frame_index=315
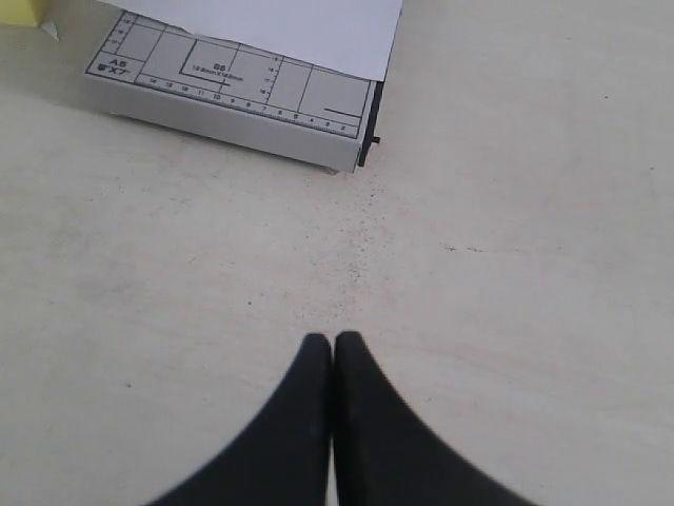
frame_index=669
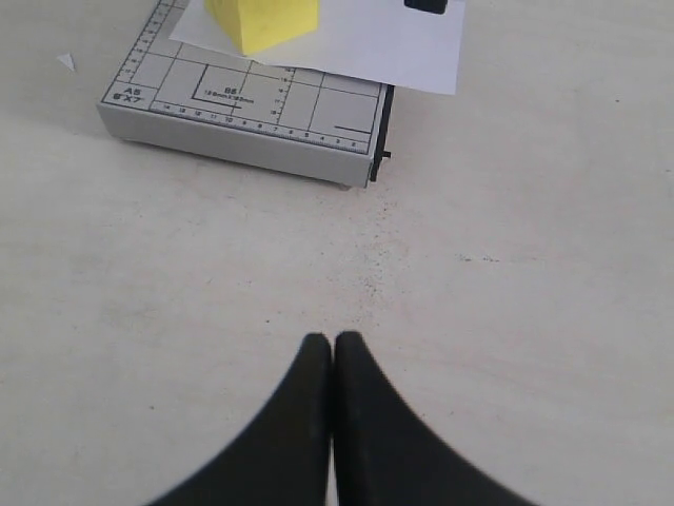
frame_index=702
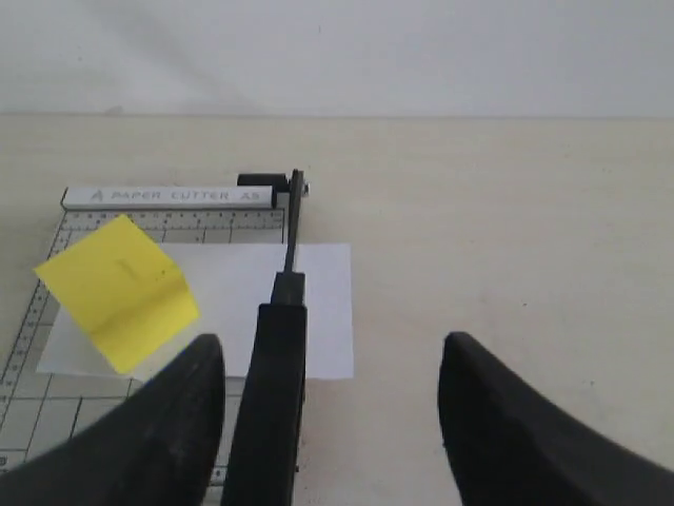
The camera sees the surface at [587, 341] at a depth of 39.4 cm.
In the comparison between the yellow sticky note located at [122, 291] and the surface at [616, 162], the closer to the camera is the yellow sticky note located at [122, 291].
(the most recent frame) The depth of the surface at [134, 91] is 53.2 cm.
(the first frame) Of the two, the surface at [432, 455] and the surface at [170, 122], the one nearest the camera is the surface at [432, 455].
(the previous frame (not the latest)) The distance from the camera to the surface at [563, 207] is 36.2 cm.
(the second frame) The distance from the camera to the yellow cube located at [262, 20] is 34.6 cm.
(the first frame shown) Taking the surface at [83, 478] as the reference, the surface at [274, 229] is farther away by 7.9 cm.
